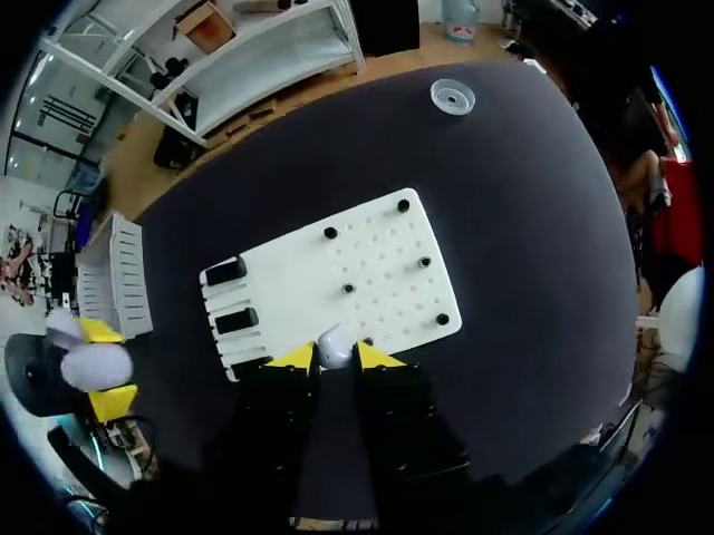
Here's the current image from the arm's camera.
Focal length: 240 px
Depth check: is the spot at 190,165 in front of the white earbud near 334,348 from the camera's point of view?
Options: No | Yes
No
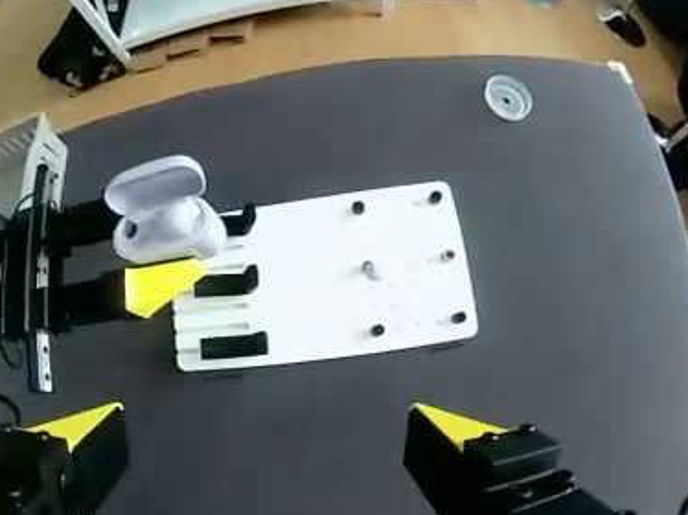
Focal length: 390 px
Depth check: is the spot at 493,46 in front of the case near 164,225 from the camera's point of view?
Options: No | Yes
No
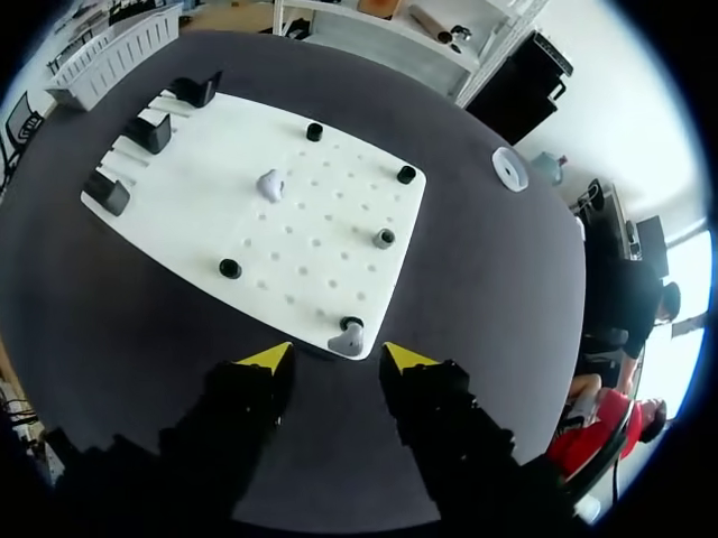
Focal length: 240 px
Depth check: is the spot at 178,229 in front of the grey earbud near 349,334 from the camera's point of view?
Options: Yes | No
No
